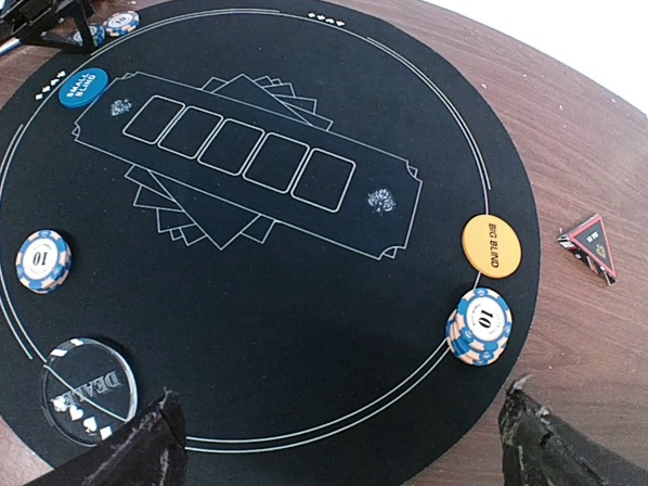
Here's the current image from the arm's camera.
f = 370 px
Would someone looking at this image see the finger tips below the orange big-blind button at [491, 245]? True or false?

True.

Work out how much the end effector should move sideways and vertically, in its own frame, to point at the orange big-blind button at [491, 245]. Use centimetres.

10.8 cm to the right and 2.6 cm down.

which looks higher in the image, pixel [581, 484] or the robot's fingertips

The robot's fingertips.

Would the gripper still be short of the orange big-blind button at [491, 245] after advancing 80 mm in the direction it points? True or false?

True.

